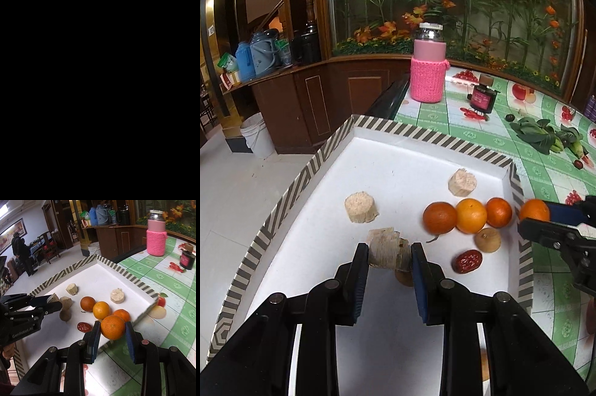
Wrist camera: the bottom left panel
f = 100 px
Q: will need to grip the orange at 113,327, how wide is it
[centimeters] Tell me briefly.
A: Best guess: 2.7cm.
